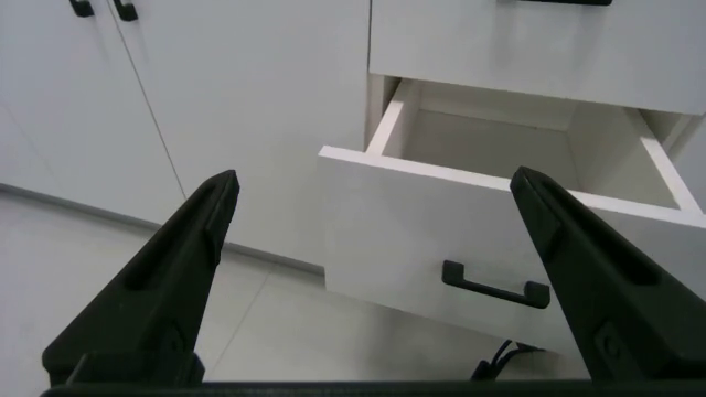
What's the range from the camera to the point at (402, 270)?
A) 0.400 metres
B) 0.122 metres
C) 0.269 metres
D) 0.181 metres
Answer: A)
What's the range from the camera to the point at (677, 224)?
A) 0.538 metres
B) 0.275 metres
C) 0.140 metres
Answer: B)
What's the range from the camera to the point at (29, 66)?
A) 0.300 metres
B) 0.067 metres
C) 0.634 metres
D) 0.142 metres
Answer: C)
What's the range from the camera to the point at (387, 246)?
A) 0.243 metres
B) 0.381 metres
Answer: B)
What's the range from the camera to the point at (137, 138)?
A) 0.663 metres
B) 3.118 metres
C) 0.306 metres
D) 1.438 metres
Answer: A)
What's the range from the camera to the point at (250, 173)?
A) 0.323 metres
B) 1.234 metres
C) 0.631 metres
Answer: C)
